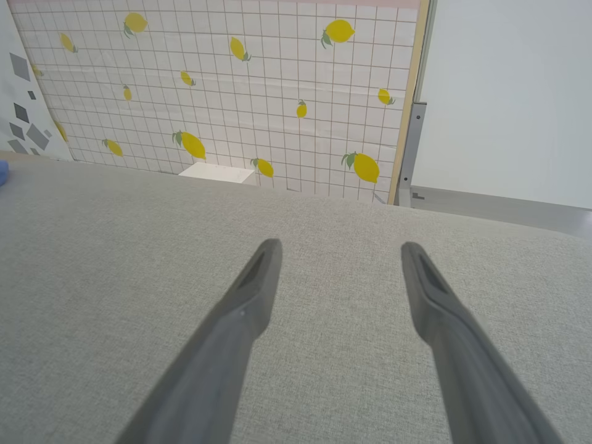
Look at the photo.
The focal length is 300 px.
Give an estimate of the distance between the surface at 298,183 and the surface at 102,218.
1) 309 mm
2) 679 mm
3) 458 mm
2
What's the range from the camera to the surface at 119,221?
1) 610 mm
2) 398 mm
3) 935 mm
2
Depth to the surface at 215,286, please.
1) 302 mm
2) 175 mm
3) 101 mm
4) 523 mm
1
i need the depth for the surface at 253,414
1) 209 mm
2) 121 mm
1
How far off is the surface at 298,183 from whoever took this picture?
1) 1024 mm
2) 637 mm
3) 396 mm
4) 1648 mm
1
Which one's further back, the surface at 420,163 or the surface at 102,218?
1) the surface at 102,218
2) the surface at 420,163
2
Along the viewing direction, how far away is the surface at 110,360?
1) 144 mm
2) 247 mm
2
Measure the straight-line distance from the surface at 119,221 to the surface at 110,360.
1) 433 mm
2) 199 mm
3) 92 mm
2
